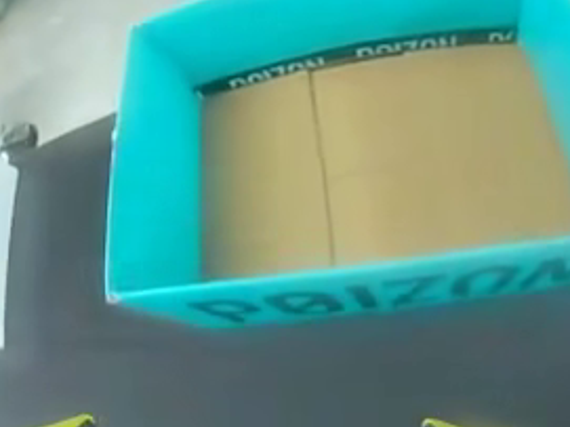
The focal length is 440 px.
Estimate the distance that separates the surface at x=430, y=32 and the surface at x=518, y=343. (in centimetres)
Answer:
32.8
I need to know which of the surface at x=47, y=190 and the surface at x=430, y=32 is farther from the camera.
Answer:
surface at x=47, y=190
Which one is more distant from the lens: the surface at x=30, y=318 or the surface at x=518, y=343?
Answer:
surface at x=30, y=318
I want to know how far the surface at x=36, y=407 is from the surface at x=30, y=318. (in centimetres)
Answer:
12.1
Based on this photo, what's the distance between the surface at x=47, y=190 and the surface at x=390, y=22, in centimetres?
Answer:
51.0
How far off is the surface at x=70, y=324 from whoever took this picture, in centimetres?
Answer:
49.6
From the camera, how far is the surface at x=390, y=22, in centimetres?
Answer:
42.7
